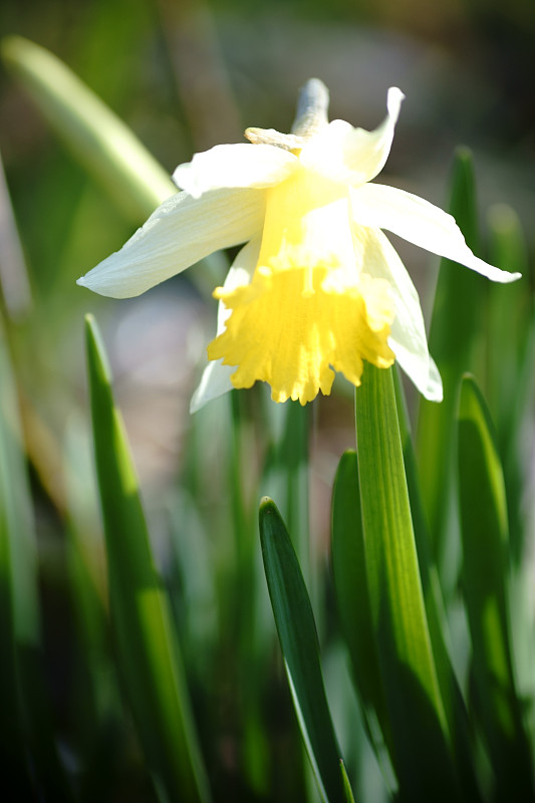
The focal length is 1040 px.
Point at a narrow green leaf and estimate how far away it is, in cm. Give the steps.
Location: (451, 365)
Edge pixels: (442, 576), (466, 149)
Apparent size = √((466 − 442)² + (576 − 149)²) = 428 px
Physical size ≈ 8.6 cm
Depth = focal length × physical size / apparent size = 1040 × 8.6 / 428 = 20.9 cm
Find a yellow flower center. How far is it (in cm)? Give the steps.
Location: (304, 299)
Edge pixels: (294, 397), (318, 177)
Apparent size = √((318 − 294)² + (397 − 177)²) = 221 px
Physical size ≈ 3.5 cm
Depth = focal length × physical size / apparent size = 1040 × 3.5 / 221 = 16.5 cm
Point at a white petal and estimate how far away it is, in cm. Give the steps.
Location: (179, 240)
Edge pixels: (84, 286), (263, 194)
Apparent size = √((263 − 84)² + (286 − 194)²) = 201 px
Physical size ≈ 3.2 cm
Depth = focal length × physical size / apparent size = 1040 × 3.2 / 201 = 16.6 cm
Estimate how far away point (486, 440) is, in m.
0.175
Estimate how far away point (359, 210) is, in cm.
16.7
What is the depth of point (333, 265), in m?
0.163
